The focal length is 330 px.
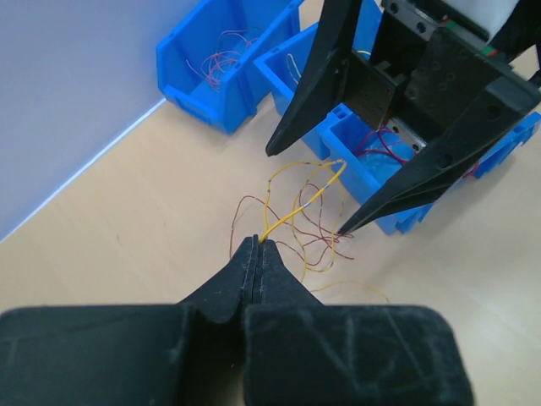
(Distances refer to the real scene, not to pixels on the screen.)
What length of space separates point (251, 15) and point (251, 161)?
28.1 cm

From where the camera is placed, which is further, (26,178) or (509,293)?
(26,178)

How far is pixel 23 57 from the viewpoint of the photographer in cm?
43.1

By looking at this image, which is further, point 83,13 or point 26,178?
point 26,178

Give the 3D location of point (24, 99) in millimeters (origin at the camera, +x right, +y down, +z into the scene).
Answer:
(-350, -152, 461)

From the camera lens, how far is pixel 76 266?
51.7cm

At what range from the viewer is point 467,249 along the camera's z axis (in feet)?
1.407

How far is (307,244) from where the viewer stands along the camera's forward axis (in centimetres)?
46.8

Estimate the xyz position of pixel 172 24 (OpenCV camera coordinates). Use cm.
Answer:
(-16.7, -30.6, 54.7)

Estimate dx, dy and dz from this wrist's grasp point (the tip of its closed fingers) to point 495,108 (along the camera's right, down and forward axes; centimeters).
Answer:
(10.9, -6.2, 0.2)

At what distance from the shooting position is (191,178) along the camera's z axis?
1.780 ft

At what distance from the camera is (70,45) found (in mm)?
461

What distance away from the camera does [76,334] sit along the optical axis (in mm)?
33

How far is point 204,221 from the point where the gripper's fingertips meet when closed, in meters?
0.373

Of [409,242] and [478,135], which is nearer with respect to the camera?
[478,135]

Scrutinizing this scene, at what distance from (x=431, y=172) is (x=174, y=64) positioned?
48.9 cm

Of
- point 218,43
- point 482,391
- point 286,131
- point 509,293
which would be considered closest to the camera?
point 286,131

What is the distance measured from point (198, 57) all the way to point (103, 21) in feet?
0.506

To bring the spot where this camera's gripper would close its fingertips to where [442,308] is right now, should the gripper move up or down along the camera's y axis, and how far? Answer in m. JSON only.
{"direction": "down", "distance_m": 0.109}

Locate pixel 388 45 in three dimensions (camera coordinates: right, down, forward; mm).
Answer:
(73, -103, 209)

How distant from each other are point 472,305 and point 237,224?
1.077 feet

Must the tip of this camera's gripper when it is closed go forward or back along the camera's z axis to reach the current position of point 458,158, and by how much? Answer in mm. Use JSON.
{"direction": "forward", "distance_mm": 26}

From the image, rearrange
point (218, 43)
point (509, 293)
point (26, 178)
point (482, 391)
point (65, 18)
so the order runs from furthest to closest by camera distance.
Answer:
point (218, 43) > point (26, 178) > point (65, 18) > point (509, 293) > point (482, 391)

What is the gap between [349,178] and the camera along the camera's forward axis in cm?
44.1

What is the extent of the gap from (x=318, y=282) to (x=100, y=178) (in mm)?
413

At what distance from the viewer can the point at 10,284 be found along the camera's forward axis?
20.69 inches

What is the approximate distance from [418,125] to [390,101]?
0.026 m
